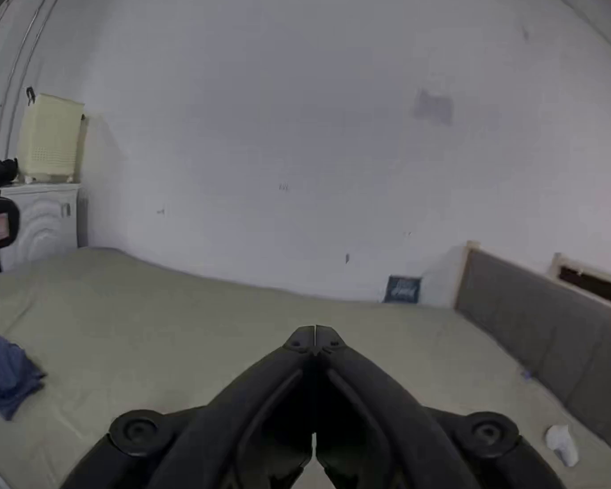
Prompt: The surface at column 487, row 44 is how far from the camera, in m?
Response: 0.868 m.

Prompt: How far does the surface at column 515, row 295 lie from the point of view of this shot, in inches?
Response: 26.5 in.

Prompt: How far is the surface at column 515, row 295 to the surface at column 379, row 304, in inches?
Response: 23.6 in.

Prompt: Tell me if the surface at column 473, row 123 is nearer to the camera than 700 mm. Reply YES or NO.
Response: NO.

